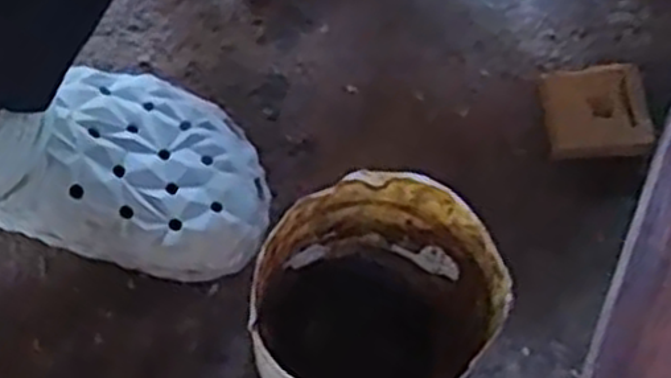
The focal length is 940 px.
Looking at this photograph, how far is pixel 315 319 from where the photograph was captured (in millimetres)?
563

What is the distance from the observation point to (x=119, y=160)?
1.708 ft

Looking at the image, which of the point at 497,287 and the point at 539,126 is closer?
the point at 497,287

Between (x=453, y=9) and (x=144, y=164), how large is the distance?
0.817ft

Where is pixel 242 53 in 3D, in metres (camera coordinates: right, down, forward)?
(-0.062, -0.090, 0.631)

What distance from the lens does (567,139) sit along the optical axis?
0.611 metres

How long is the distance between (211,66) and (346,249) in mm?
161

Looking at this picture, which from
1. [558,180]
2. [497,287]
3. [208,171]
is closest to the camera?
[497,287]

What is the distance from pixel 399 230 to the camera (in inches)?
20.82

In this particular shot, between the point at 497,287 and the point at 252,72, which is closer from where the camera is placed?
the point at 497,287

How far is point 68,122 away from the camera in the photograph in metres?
0.511

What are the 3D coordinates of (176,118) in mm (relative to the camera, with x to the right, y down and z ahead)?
(-93, -41, 547)

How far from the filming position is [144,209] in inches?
20.39

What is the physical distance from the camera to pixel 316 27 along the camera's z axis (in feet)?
2.109

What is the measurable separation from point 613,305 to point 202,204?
222mm

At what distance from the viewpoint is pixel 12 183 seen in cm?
48.4

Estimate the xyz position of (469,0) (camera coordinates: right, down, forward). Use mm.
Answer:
(89, -126, 657)

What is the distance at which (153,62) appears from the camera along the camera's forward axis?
0.626 m

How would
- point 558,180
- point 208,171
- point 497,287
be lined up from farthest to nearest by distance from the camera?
point 558,180 → point 208,171 → point 497,287

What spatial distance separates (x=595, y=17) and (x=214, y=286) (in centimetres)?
31.5

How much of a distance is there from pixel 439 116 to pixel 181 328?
0.216 meters

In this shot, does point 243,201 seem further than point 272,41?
No

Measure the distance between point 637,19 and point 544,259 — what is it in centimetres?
17.7
